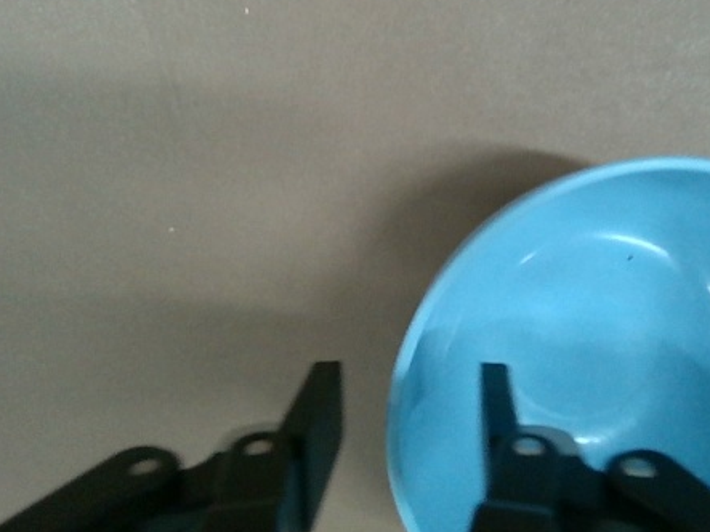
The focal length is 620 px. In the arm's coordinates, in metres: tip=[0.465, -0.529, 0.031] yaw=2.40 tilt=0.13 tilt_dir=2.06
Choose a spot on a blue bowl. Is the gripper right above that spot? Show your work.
Blue bowl: pixel (672, 305)
Going straight down, the gripper lands at: (408, 422)
Error right in the picture ≈ 0.082 m
Error up in the picture ≈ 0.021 m
Picture right, in the arm's axes = (cos(yaw), sin(yaw)) = (cos(2.40), sin(2.40)) = (-0.737, 0.675)
Picture up, in the arm's axes = (-sin(yaw), cos(yaw)) = (-0.675, -0.737)
Move = error right × picture right + error up × picture up = 0.082 × (-0.737, 0.675) + 0.021 × (-0.675, -0.737) = (-0.075, 0.040) m
New position = tip + move = (0.465, -0.529) + (-0.075, 0.040) = (0.390, -0.489) m
Distance to move = √((-0.075)² + 0.040²) = 0.085 m
Lined up (within 0.02 m)? 0.085 ≥ 0.02, so no
